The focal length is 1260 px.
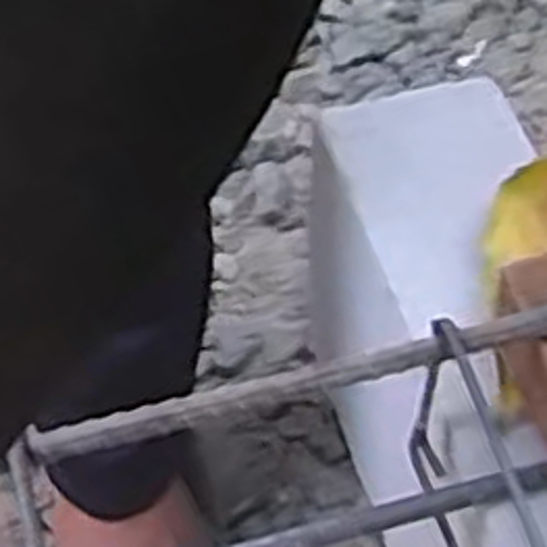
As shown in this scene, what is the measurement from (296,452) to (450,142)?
0.228m

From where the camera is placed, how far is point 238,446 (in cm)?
75.4

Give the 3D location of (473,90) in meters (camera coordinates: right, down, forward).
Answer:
(0.101, -0.092, 0.639)

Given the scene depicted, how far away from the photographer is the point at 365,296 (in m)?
0.606

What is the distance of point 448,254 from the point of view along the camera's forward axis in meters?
0.567

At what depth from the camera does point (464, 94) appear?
2.084 feet

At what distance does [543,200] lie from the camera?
1.902ft

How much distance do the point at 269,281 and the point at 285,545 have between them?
36.2 centimetres

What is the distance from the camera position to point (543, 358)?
0.467m

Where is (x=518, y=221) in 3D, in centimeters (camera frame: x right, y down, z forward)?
(11.1, -2.4, 57.1)

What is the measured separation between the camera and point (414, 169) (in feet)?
1.983

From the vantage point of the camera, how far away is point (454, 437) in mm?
516

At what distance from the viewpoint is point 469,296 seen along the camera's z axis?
0.553 meters

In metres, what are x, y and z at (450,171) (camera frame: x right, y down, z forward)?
(0.084, -0.048, 0.600)
